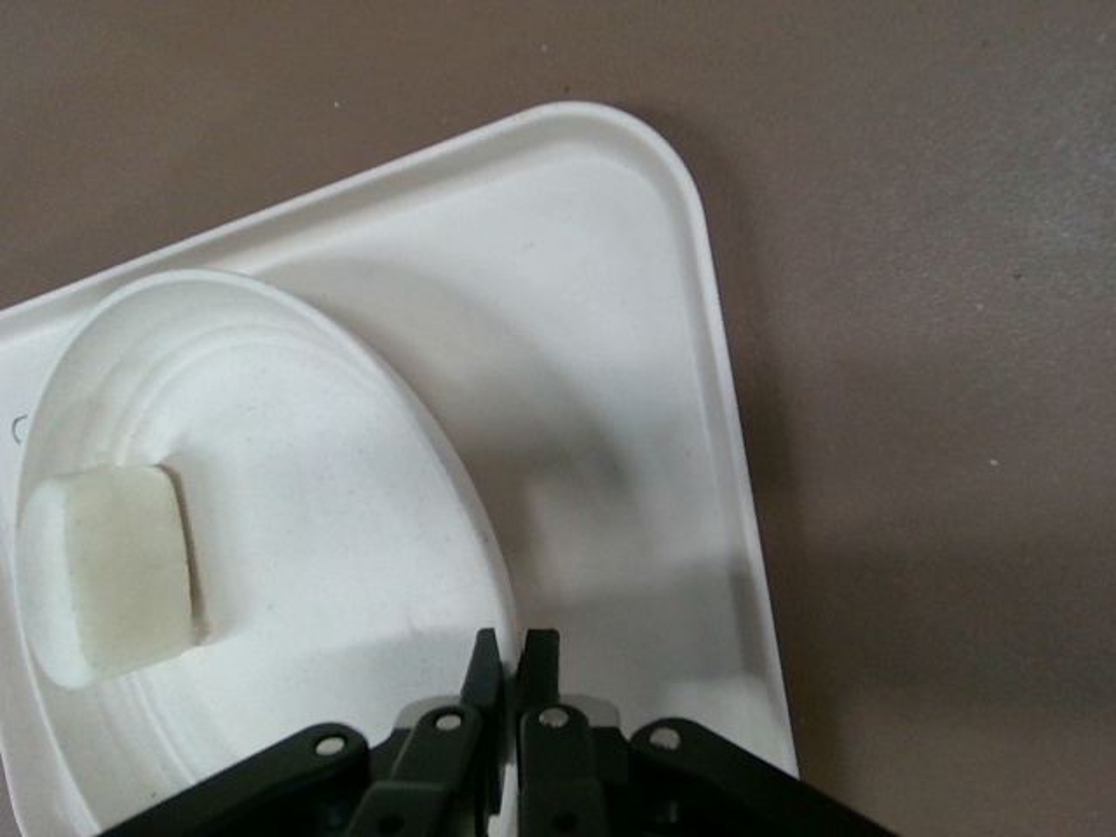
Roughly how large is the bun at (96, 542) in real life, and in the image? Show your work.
Physical size ~ 5.9 cm
Opposite edges: (83, 471), (122, 675)
Size in pixels = sqrt((122 - 83)**2 + (675 - 471)**2) = 208 px
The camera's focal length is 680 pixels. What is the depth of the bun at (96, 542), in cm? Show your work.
Depth = focal length * physical size / size in pixels = 680 * 5.9 / 208 = 19.3 cm
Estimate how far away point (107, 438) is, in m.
0.21
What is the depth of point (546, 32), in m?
0.16
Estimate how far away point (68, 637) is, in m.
0.18
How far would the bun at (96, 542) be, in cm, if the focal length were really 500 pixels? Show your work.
Depth = focal length * physical size / size in pixels = 500 * 5.9 / 208 = 14.2 cm
